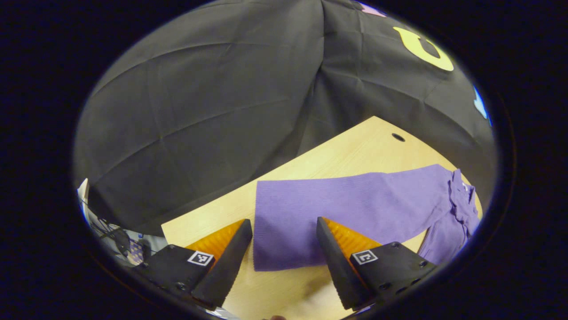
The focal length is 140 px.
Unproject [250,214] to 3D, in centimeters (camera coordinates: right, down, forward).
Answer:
(-4.2, 7.3, 16.3)

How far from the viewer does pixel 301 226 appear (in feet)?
0.50

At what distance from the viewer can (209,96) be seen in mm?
489

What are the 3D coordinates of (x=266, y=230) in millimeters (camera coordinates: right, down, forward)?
(-20, 89, 147)

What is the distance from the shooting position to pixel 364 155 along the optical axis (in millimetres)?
282

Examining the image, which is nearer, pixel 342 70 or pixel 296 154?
pixel 342 70

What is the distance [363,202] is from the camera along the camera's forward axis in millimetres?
181

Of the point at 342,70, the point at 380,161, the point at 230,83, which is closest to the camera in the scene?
the point at 380,161

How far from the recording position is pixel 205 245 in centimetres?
8.2

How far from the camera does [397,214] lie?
15.6cm

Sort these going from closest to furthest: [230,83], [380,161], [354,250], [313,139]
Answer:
[354,250], [380,161], [230,83], [313,139]

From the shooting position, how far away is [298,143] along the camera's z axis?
105.9 cm

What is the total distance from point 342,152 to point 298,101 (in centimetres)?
67.8

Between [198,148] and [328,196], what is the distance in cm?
62.0

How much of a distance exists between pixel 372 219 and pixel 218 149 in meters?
0.70

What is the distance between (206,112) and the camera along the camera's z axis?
522 mm

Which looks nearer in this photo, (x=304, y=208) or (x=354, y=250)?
(x=354, y=250)

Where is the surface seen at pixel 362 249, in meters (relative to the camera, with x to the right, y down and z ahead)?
(0.059, 0.073, 0.075)

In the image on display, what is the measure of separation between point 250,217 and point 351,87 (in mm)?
863

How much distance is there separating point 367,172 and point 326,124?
76.3 centimetres

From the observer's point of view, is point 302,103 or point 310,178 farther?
point 302,103

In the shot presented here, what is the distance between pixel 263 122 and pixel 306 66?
0.49 m

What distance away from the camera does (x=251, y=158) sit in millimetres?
830
